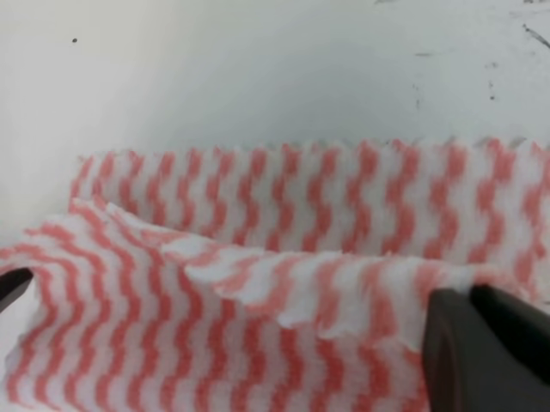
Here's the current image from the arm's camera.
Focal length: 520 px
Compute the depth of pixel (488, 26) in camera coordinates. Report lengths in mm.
The depth is 181 mm.
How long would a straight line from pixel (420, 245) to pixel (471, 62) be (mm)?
The distance is about 66 mm.
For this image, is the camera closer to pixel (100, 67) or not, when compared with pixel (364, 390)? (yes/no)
no
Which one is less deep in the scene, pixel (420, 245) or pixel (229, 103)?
pixel (420, 245)
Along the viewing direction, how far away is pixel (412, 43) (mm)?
It's 189 mm away.
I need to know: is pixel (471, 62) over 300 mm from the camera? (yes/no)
no
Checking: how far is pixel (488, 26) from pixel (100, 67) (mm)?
approx 160 mm
